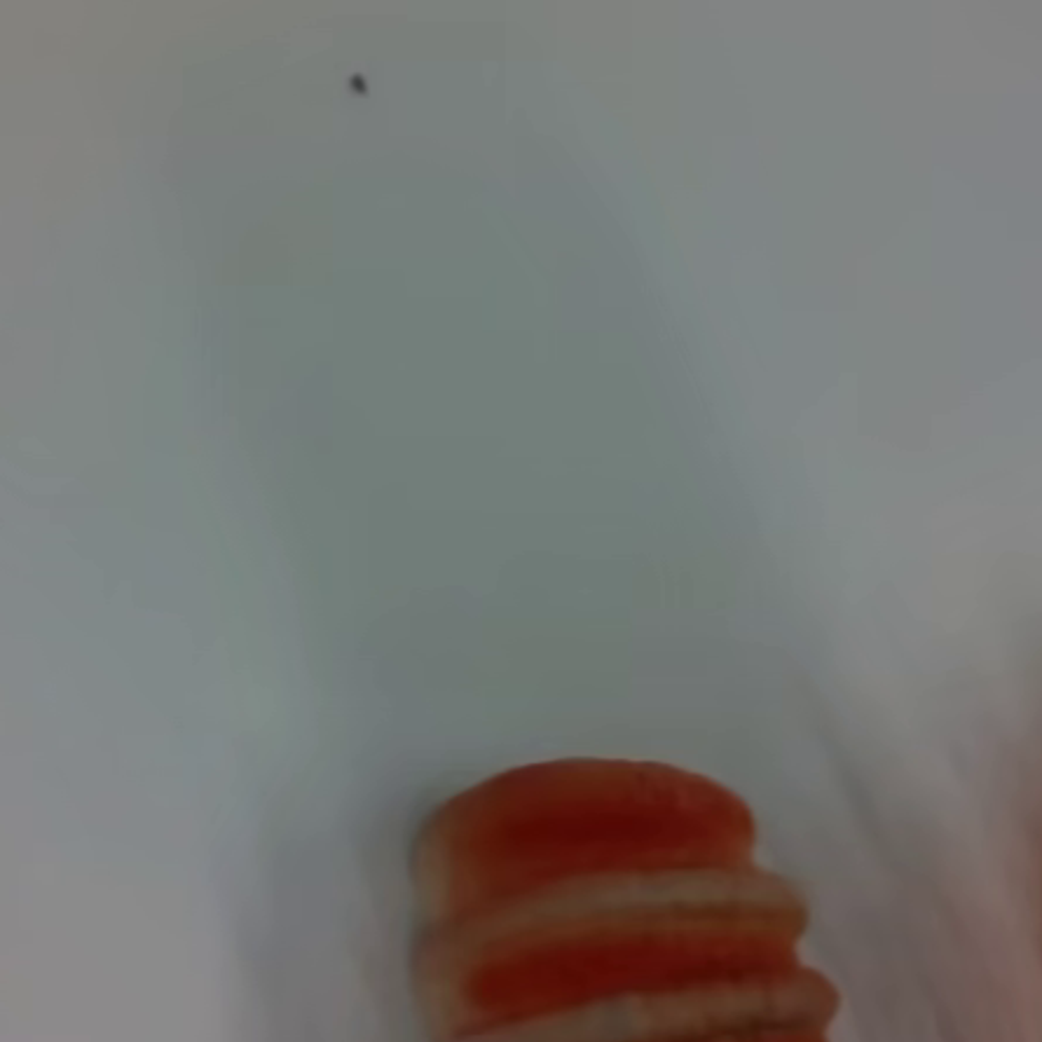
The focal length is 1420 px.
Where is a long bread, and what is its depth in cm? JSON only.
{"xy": [626, 947], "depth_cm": 18.7}
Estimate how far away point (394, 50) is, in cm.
32.2
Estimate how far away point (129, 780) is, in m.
0.217
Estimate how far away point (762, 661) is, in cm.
26.7
